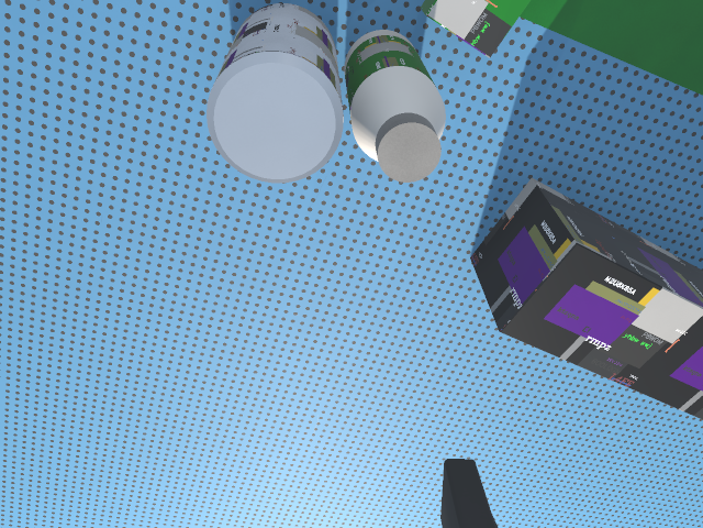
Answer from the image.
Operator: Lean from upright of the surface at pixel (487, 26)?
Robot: about 90°
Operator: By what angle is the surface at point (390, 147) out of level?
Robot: about 0°
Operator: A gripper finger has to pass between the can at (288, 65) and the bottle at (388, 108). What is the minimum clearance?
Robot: about 0.6 centimeters
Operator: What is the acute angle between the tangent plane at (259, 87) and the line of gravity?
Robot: about 90°
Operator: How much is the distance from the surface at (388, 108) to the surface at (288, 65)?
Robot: about 5.2 centimeters
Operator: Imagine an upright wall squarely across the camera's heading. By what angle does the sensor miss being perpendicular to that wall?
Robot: about 34°
